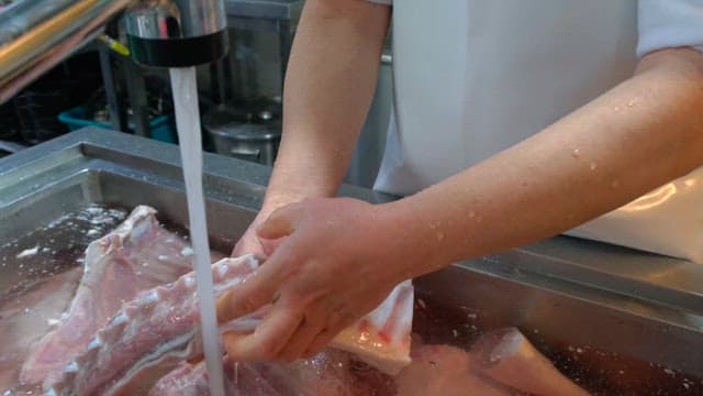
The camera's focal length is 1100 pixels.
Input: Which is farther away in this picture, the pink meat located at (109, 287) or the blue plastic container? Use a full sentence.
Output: Of the pair the pink meat located at (109, 287) and the blue plastic container, the one farther out is the blue plastic container.
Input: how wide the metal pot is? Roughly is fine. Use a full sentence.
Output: The real-world width of the metal pot is close to 0.2 m.
